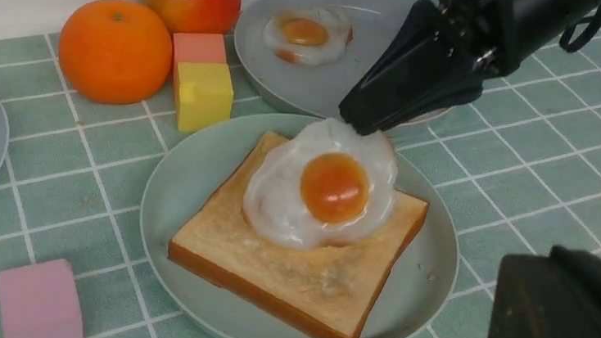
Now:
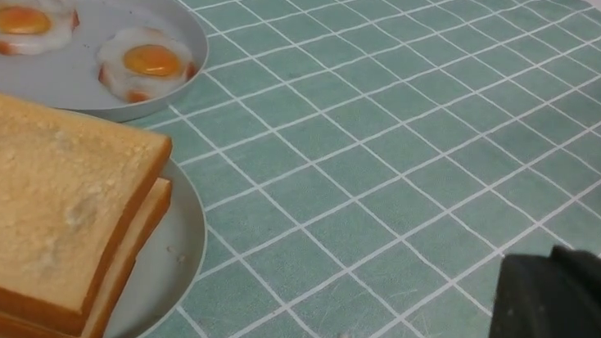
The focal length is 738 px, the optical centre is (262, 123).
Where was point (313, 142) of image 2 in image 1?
[566, 183]
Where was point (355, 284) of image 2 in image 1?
hidden
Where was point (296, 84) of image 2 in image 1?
[554, 120]
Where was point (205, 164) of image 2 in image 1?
[457, 189]
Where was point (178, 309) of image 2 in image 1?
[427, 325]
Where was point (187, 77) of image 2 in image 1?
hidden
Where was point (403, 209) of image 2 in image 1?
out of view
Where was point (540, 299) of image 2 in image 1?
on the gripper
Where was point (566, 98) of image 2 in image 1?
out of view
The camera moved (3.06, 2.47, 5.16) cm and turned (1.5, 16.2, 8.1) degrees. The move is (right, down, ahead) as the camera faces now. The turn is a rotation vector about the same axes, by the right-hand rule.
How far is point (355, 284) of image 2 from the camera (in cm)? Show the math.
In image 1: hidden, so can't triangulate
Depth by eye ~ 42.0 cm
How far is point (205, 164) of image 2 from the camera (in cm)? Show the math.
In image 1: (457, 189)
Lens distortion: small
Without the rotation = (457, 189) rotated by (-1.5, -16.2, -8.1) degrees = (253, 193)
Shift in x = 253 - 205 = 48 px
Pixels from centre = 253 - 262 = -9 px
Depth = (focal length * move right - pixels from centre * move ahead) / shift = (738 * 3.06 - (-9) * 5.16) / 48 = (2258.28 - (-46.44)) / 48 = 2304.72 / 48 = 48.0 cm
